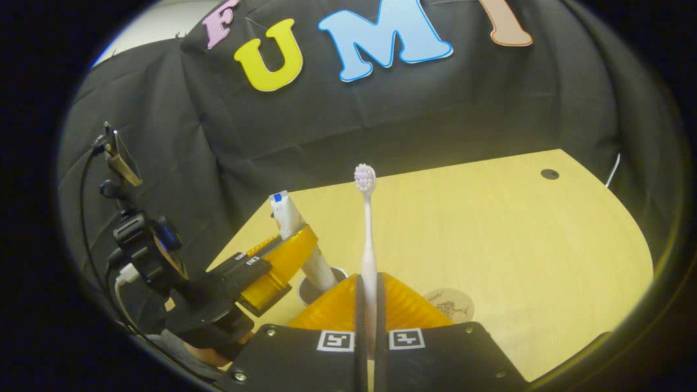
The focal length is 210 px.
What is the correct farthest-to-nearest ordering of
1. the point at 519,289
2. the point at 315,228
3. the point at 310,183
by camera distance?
the point at 310,183 > the point at 315,228 > the point at 519,289

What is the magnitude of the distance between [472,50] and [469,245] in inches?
22.23

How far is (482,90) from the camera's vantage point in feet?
1.396

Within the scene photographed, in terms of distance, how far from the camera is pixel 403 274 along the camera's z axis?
35.6 centimetres

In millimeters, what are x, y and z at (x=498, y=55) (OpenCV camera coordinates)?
(395, -435, 328)

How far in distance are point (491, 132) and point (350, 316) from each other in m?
0.654

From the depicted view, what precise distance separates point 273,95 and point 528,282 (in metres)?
0.985

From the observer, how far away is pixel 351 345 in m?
0.062

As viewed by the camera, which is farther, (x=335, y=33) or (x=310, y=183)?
(x=310, y=183)

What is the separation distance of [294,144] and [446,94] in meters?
0.609

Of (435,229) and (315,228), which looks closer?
(435,229)

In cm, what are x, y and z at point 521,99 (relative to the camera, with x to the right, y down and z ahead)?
(49.3, -31.6, 38.4)

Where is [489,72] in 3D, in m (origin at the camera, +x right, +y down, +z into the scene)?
(0.376, -0.387, 0.378)

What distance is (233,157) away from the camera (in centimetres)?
99.5

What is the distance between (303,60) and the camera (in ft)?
1.916

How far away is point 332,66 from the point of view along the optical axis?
0.569 meters

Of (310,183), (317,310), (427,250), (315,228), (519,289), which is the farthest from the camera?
(310,183)

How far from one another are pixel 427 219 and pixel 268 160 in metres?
0.775

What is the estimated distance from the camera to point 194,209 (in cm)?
87.4

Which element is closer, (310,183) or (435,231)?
(435,231)

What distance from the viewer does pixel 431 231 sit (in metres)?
0.420

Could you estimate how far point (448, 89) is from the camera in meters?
0.469

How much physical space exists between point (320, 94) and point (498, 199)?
66.7 cm
